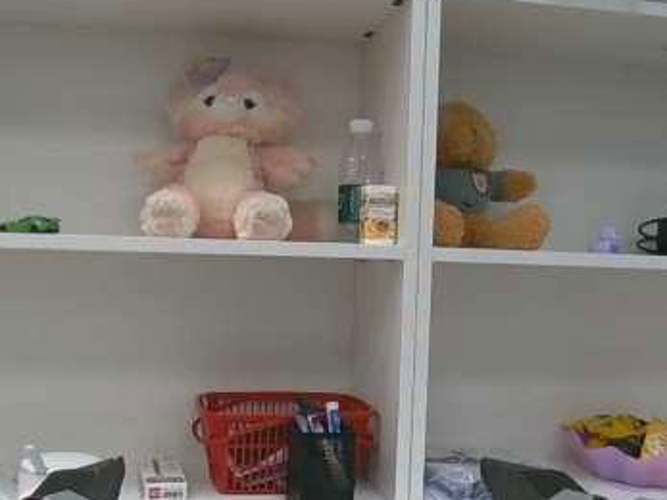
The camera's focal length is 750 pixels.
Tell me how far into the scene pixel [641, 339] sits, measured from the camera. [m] 1.34
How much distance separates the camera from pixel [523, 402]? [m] 1.29
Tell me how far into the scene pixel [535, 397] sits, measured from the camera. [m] 1.29
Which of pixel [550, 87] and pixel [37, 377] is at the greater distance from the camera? pixel [550, 87]
